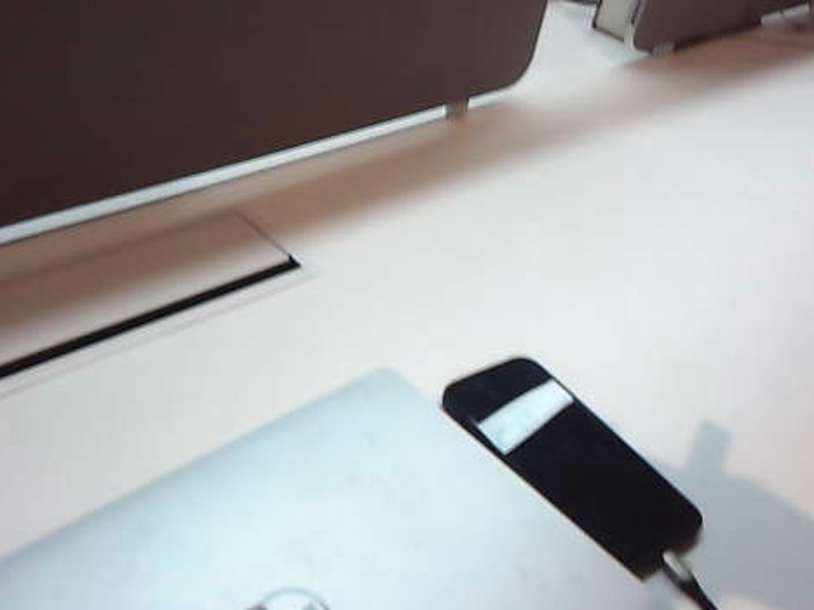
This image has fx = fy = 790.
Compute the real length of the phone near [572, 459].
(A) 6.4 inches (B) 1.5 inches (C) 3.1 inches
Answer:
(A) 6.4 inches
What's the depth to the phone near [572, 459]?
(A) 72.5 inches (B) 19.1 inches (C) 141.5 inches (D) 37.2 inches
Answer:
(B) 19.1 inches
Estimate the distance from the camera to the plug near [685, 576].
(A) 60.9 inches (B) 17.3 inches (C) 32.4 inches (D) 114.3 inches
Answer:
(B) 17.3 inches
